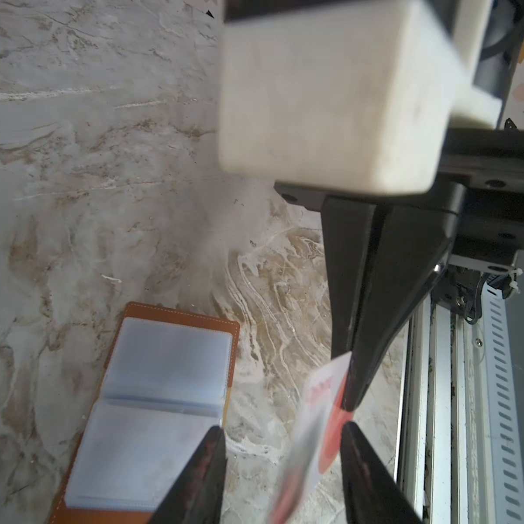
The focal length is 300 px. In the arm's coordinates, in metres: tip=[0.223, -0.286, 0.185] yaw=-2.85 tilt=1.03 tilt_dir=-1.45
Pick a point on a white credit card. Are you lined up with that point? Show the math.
White credit card: pixel (321, 417)
Spot straight below the gripper: (221, 460)
Gap right in the image ~ 0.017 m
Gap up in the image ~ 0.009 m
Image right, in the arm's axes = (cos(yaw), sin(yaw)) = (cos(-2.85), sin(-2.85)) = (-0.958, -0.287)
Image up, in the arm's axes = (-sin(yaw), cos(yaw)) = (0.287, -0.958)
Move = gap right * image right + gap up * image up = 0.017 * (-0.958, -0.287) + 0.009 * (0.287, -0.958) = (-0.014, -0.014) m
New position = tip + move = (0.223, -0.286) + (-0.014, -0.014) = (0.209, -0.300) m
Distance to move = sqrt((-0.014)**2 + (-0.014)**2) = 0.01980 m
Lined up (within 0.02 m)? 0.01980 < 0.02, so yes
